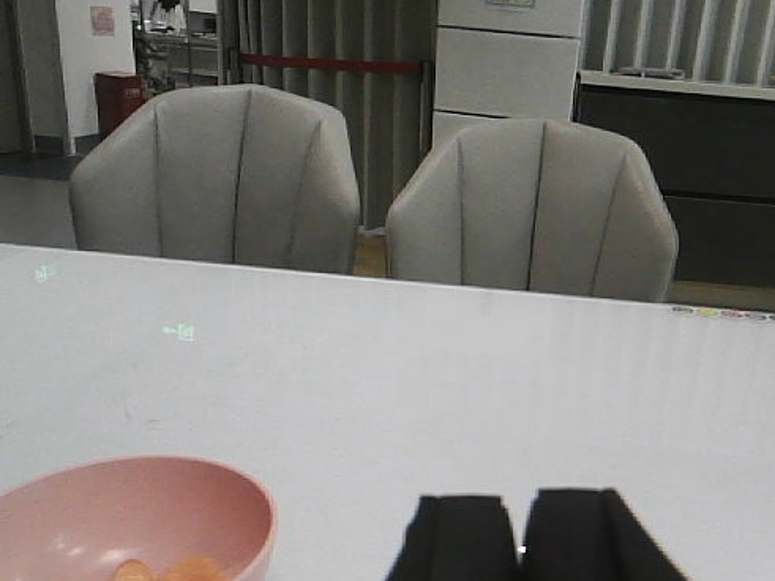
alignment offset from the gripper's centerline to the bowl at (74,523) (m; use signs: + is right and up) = [-0.20, -0.14]
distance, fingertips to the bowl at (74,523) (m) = 0.33
